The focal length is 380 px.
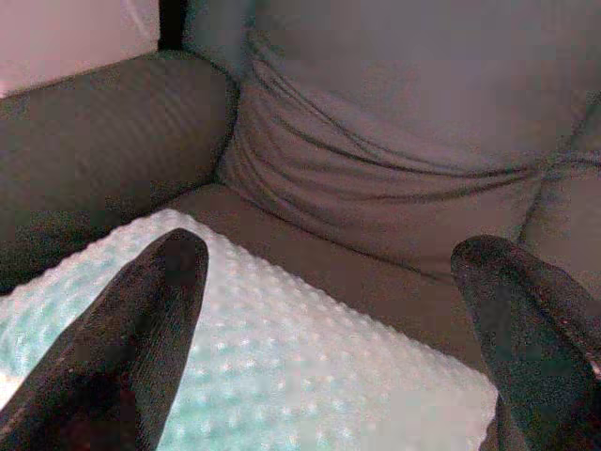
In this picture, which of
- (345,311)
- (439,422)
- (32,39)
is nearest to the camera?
(439,422)

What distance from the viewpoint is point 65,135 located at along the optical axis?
0.457m

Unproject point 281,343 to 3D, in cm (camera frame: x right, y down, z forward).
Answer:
(-1.7, 10.0, 31.3)

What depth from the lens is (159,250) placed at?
0.083m

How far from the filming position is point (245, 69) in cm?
64.8

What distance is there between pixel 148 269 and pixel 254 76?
59.3 cm

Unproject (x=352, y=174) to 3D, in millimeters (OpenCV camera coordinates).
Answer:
(75, -70, 566)

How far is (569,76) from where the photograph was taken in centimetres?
48.0

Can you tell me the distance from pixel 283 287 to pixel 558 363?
1.044 feet

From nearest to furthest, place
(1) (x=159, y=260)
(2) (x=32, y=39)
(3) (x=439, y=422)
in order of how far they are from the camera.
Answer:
(1) (x=159, y=260) < (3) (x=439, y=422) < (2) (x=32, y=39)

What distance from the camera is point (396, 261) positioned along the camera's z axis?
584 mm

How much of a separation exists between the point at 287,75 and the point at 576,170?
0.440m

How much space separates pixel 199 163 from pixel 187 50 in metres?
0.236

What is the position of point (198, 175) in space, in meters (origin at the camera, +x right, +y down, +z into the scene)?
(-0.175, -0.079, 0.642)

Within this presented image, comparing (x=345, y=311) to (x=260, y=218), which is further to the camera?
(x=260, y=218)

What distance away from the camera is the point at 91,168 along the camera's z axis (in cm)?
46.5

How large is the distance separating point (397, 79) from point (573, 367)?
50.7 cm

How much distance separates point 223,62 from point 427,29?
363 millimetres

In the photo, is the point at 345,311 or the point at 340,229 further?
the point at 340,229

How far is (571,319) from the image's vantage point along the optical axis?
0.063 metres

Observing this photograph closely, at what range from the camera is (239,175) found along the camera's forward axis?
63.7 centimetres

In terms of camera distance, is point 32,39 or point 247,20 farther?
point 247,20

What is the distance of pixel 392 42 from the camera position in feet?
1.634
